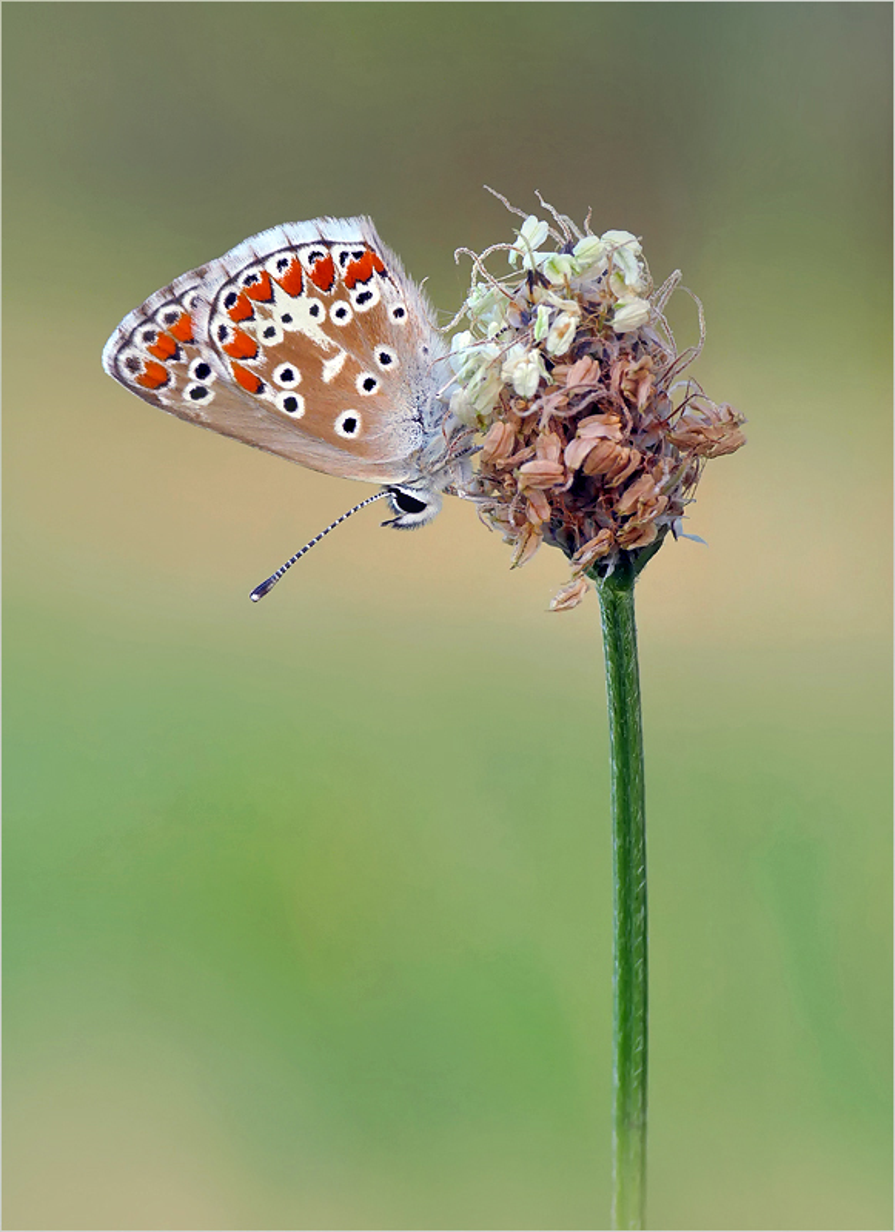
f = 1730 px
Distance of the butterfly at x=307, y=362 relative to the point at x=729, y=433 in mm? 18
Distance of the point at x=359, y=376 relative to the point at x=507, y=387 in mm? 10
Camera-to-butterfly at x=307, y=362 range in mm? 69
how far away is the point at x=359, y=376 from the camera in this shot
(Unit: mm) 69
Estimate the distance between the camera and the point at x=729, y=433. (Unit: mm) 61
